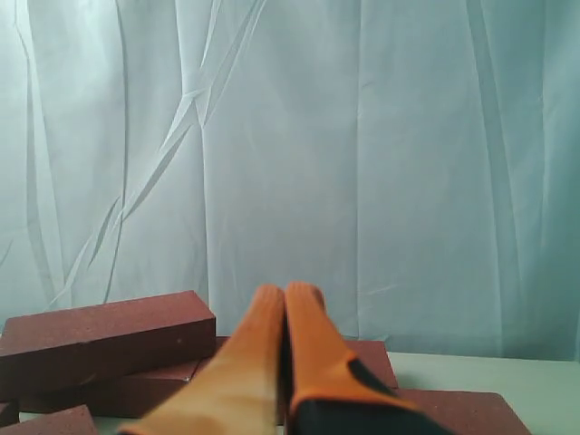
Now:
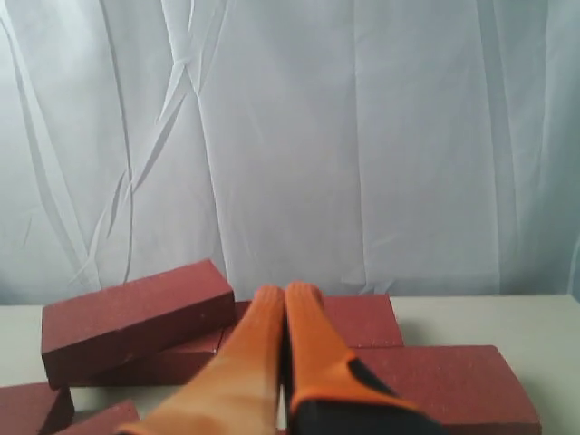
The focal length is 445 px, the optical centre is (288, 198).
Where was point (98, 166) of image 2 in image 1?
[92, 190]
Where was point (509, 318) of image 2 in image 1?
[513, 380]
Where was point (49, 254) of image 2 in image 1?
[24, 282]
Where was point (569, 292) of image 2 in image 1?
[576, 359]
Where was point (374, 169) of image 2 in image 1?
[372, 211]
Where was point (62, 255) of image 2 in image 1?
[37, 284]
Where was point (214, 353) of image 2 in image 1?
[186, 383]
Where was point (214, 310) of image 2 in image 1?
[192, 337]
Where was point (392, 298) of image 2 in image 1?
[388, 351]
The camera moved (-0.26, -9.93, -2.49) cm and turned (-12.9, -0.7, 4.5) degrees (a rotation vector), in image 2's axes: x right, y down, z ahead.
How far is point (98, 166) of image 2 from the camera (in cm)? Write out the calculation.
In image 1: (92, 190)
Lens distortion: small
Without the rotation = (92, 190) rotated by (12.9, 0.7, -4.5) degrees = (89, 104)
Parallax in y = 104 - 166 = -62 px
Pixels from centre = 104 - 198 = -94 px
Depth = (focal length × move down - pixels from centre × move ahead) / parallax = (445 × (-9.93) - (-94) × (-2.49)) / (-62) = (-4418.85 - 234.06) / (-62) = -4652.91 / (-62) = 75.0 cm
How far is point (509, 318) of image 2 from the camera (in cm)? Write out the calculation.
In image 1: (513, 380)
Lens distortion: small
Without the rotation = (513, 380) rotated by (12.9, 0.7, -4.5) degrees = (516, 255)
Parallax in y = 255 - 318 = -63 px
Pixels from centre = 255 - 198 = 57 px
Depth = (focal length × move down - pixels from centre × move ahead) / parallax = (445 × (-9.93) - 57 × (-2.49)) / (-63) = (-4418.85 - (-141.93)) / (-63) = -4276.92 / (-63) = 67.9 cm
